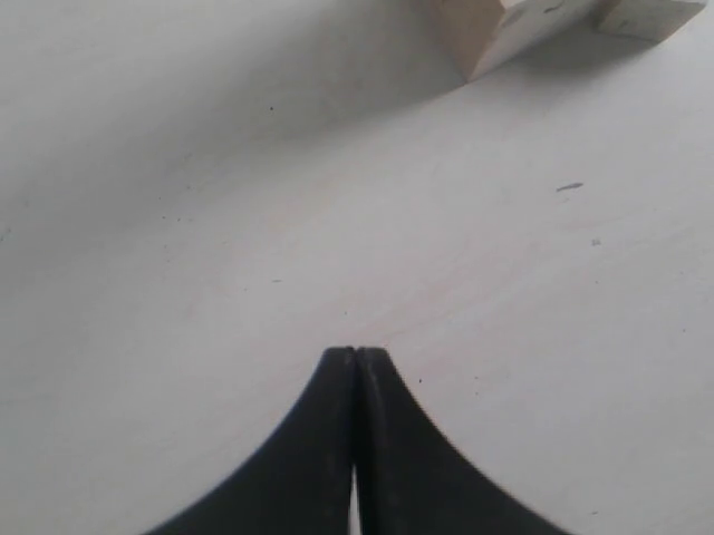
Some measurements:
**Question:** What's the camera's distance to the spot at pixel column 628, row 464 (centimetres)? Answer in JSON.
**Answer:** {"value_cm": 28.0}

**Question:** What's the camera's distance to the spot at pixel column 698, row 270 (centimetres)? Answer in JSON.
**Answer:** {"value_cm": 28.9}

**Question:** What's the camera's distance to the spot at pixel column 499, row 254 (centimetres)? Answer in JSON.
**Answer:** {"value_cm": 29.2}

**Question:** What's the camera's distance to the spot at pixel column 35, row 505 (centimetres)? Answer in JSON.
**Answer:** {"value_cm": 28.4}

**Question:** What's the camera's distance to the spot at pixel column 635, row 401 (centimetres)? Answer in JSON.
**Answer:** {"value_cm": 28.3}

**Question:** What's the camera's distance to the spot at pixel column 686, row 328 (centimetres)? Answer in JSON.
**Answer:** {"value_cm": 28.6}

